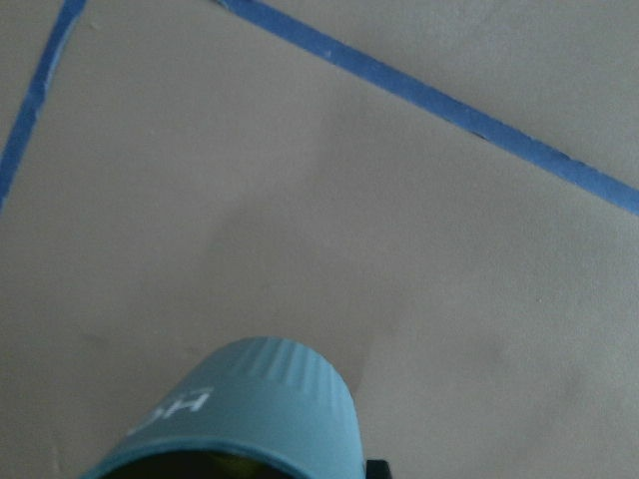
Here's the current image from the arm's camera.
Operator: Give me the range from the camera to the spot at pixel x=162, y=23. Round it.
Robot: Approx. 0.21 m
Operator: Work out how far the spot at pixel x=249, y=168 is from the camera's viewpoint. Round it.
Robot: Approx. 0.21 m
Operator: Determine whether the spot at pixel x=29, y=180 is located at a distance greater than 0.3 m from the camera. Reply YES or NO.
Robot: NO
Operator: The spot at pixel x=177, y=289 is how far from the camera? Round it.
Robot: Approx. 0.22 m
